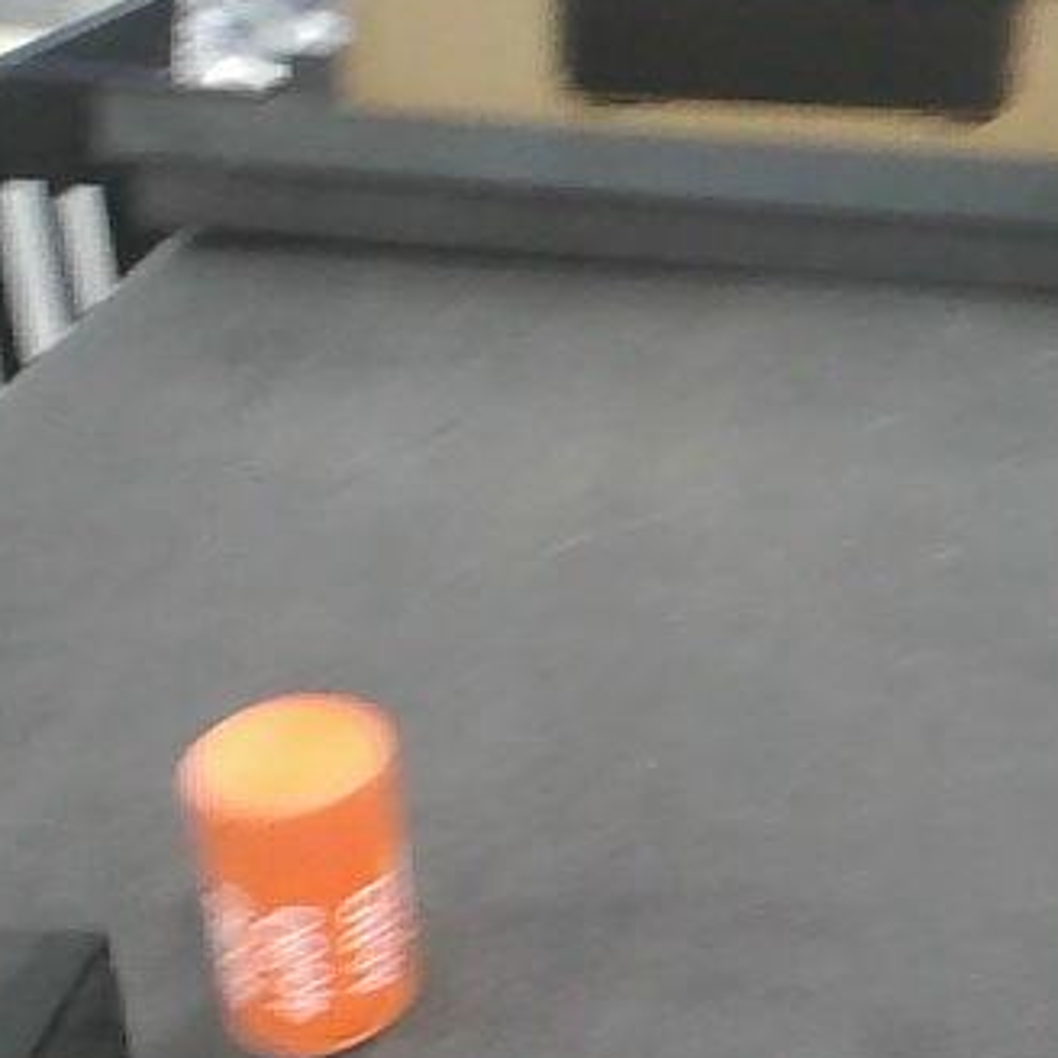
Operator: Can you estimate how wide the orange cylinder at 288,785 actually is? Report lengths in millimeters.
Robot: 48
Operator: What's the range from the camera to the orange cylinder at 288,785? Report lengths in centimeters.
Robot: 37.0
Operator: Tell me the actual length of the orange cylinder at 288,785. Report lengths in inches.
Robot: 3.5
